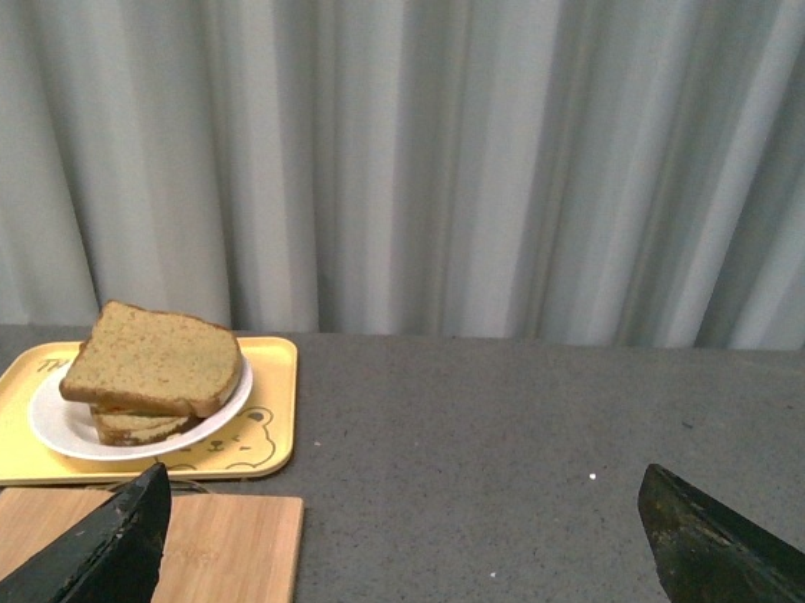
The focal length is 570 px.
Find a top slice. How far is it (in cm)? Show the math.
Location: (155, 362)
Endpoints: (82, 348), (237, 379)
Apparent size = √((237 - 82)² + (379 - 348)²) = 158 px
Actual size ≈ 13.8 cm
Depth = focal length · actual size / apparent size = 570 · 13.8 / 158 = 49.8 cm
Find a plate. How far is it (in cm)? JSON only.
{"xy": [60, 422], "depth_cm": 51.1}
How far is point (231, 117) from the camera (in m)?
0.607
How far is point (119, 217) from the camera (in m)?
0.649
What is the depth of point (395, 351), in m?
0.679
